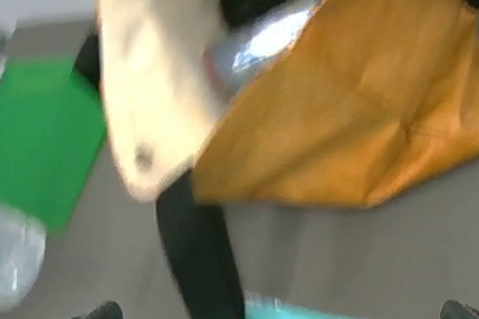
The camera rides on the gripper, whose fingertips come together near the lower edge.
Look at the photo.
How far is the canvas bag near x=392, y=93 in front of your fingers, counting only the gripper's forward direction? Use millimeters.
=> The canvas bag near x=392, y=93: 247 mm.
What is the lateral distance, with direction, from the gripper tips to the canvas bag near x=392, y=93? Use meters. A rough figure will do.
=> Roughly 0.07 m right for the canvas bag near x=392, y=93.
